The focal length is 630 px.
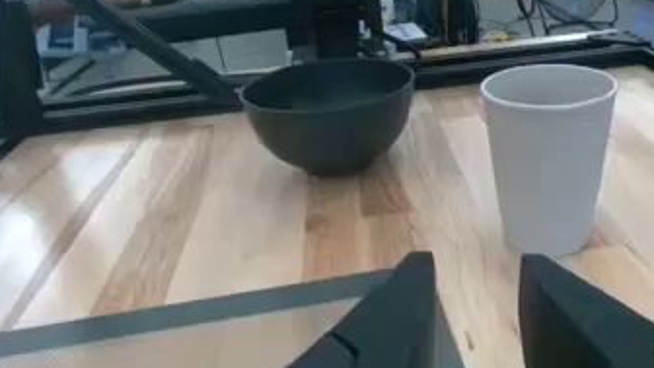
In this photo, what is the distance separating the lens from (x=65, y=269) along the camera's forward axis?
0.489m

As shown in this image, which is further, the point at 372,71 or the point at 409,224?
the point at 372,71

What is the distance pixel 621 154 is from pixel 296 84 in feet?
1.006

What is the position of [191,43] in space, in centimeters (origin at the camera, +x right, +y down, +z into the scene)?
(-23.1, -24.5, 113.7)

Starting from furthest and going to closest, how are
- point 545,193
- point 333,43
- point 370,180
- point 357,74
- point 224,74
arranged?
point 224,74 → point 333,43 → point 357,74 → point 370,180 → point 545,193

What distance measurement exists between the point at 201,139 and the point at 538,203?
0.413 m

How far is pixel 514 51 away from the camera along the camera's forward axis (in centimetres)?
78.5

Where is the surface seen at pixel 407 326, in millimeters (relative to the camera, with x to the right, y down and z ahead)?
(10, 17, 77)

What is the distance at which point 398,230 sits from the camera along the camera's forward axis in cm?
45.7

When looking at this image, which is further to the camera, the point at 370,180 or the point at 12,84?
the point at 12,84

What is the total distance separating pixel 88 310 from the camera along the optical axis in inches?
17.01

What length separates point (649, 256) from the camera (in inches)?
14.46

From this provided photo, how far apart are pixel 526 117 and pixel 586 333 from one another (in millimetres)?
296

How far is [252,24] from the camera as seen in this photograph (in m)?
1.129

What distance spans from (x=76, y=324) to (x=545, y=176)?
0.304 meters

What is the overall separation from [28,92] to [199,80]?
189mm

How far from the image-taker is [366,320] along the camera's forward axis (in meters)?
0.078

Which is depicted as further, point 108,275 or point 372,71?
point 372,71

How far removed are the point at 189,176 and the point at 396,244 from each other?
0.816 ft

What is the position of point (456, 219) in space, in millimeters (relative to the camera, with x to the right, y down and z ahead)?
(97, 26, 462)

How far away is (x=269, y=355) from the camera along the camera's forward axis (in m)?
0.357

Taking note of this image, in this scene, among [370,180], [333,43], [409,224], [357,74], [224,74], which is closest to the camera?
[409,224]

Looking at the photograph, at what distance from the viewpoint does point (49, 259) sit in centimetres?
50.5
